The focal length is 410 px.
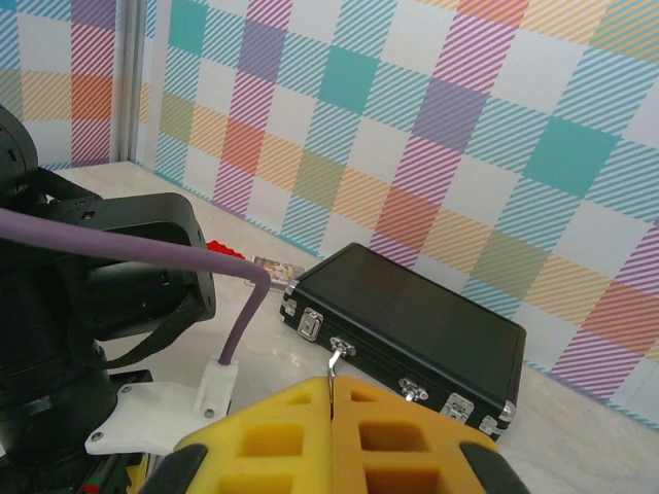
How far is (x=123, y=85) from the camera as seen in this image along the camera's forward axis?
0.845 metres

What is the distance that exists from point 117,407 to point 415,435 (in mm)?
226

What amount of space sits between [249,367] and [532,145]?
0.485 m

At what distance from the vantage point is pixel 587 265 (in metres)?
0.579

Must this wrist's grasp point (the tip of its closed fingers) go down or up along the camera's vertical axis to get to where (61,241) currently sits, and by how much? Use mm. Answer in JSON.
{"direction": "up", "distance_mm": 37}

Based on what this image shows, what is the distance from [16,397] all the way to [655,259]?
0.692 metres

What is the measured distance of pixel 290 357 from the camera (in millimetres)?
493

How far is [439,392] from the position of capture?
450 mm

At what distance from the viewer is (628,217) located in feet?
1.777

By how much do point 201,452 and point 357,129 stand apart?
66.0cm

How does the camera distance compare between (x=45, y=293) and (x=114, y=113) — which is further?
(x=114, y=113)

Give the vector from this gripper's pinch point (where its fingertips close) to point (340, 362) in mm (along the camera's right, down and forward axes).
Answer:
(18, 107, 408)

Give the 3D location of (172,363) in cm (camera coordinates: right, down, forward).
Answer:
(-16.4, 12.4, 43.4)

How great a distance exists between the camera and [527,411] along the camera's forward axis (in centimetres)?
52.6

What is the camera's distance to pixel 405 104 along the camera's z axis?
631 millimetres

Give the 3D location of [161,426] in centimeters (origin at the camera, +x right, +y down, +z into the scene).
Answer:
(-9.2, 10.0, 22.5)

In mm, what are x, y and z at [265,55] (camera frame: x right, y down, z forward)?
(-105, -343, 713)

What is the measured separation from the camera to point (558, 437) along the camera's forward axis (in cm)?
50.0

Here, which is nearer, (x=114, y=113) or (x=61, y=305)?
(x=61, y=305)

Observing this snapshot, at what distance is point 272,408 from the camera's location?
76 millimetres

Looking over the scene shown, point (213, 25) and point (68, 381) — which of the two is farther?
point (213, 25)

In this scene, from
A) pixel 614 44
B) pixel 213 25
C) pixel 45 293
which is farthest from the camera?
pixel 213 25

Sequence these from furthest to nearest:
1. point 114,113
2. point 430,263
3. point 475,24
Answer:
point 114,113 > point 430,263 > point 475,24

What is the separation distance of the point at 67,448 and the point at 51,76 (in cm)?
75.8

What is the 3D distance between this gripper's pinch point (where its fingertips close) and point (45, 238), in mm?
105

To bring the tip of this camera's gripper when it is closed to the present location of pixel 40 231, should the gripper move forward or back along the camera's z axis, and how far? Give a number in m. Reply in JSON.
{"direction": "forward", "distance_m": 0.035}

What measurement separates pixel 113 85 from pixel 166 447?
85.0 centimetres
